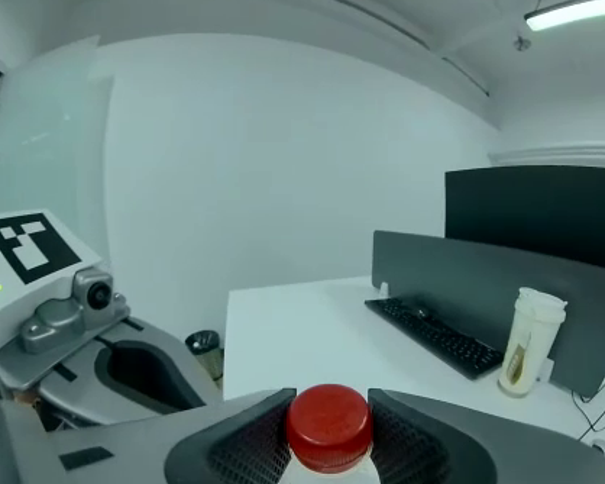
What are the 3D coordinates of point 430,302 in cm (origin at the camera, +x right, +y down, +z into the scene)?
(37.8, 17.1, 56.2)

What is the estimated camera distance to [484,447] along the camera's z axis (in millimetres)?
31

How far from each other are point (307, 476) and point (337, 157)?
1.801 m

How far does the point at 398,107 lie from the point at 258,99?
1.250 metres

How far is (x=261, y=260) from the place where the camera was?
5.200 feet

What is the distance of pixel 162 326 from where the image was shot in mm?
1442

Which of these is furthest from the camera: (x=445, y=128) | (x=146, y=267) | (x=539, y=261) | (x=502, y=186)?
(x=445, y=128)

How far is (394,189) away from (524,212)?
1.517 meters

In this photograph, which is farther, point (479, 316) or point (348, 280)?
point (348, 280)

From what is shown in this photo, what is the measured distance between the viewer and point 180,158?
4.623 ft

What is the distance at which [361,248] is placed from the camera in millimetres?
1782

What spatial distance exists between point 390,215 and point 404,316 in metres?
1.436

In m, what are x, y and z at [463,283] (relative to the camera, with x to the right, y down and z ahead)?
(0.406, 0.093, 0.456)

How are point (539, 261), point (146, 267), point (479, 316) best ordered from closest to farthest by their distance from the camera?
point (539, 261) < point (479, 316) < point (146, 267)

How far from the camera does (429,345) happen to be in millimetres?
421

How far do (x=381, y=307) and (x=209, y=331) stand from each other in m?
1.350

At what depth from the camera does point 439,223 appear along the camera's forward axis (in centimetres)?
202.8

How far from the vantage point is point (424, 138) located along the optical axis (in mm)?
1917

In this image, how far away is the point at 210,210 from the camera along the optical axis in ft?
4.859

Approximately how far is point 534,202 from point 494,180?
0.436ft

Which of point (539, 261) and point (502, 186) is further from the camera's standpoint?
point (502, 186)

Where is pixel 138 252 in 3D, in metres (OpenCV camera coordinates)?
(-1.131, 0.038, 1.377)

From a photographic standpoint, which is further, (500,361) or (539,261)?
(500,361)
